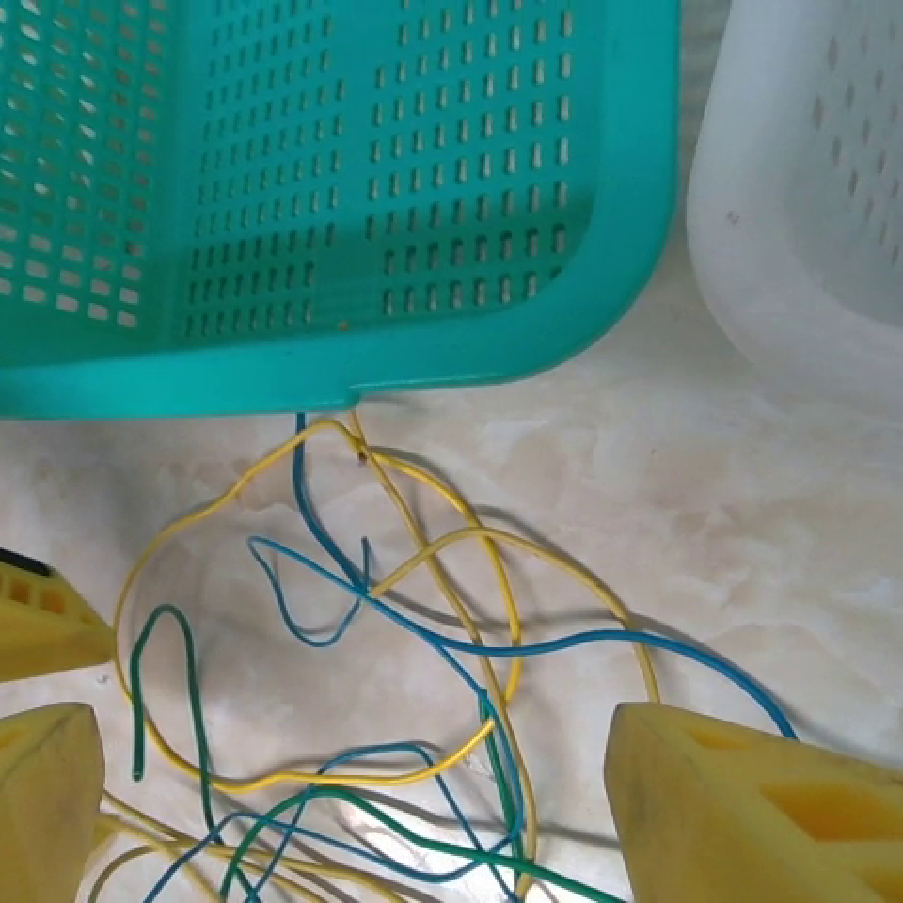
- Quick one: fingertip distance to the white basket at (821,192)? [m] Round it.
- 0.12 metres
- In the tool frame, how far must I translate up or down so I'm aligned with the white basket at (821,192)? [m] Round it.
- up 0.06 metres
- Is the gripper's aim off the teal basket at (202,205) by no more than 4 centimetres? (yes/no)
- no
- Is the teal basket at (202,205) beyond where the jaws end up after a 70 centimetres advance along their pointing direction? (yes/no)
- no
